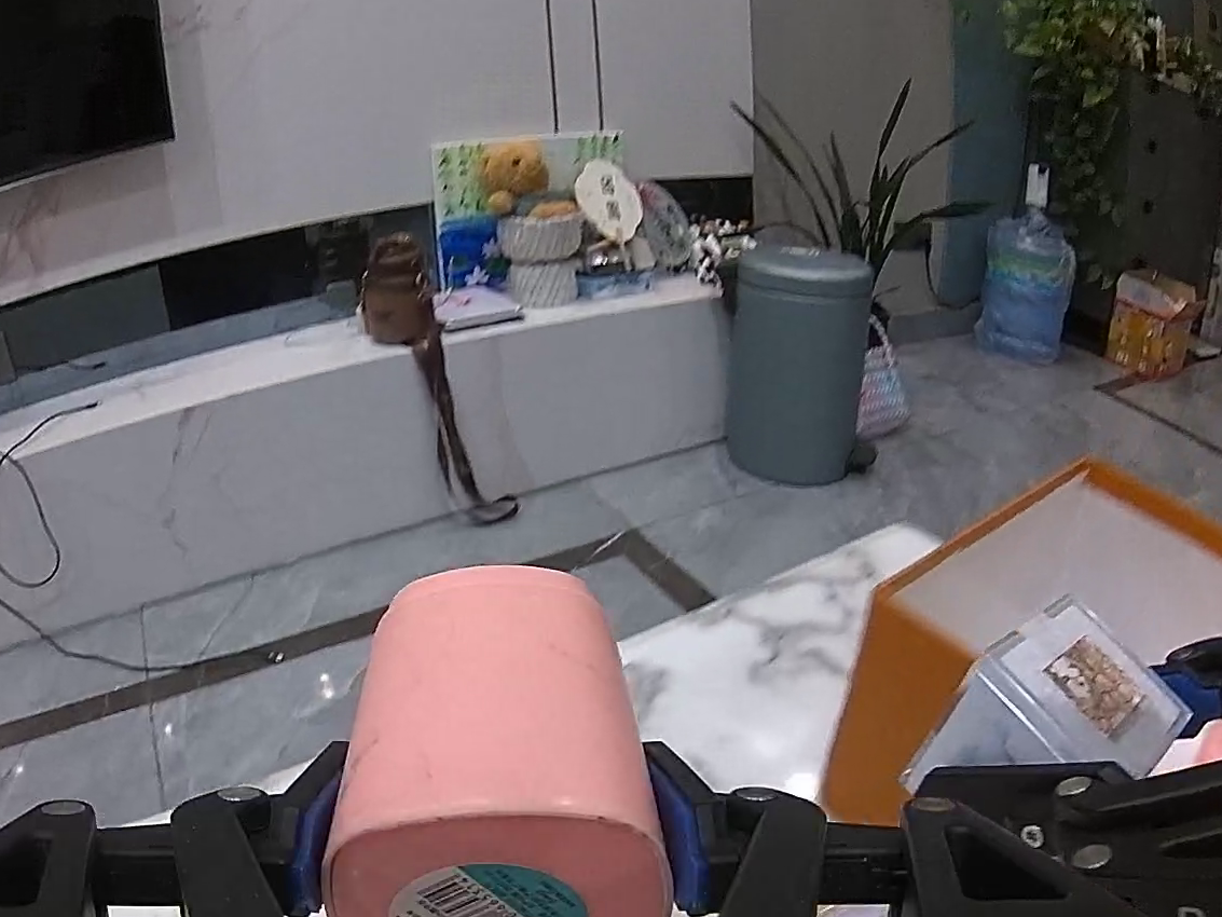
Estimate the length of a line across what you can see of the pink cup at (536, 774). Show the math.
Real span ≈ 4.6 cm
Edge pixels: (343, 771), (649, 776)
Span in the image = √((649 − 343)² + (776 − 771)²) = 306 px
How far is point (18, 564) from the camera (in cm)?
109.2
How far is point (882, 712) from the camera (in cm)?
28.2
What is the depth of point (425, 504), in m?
1.356
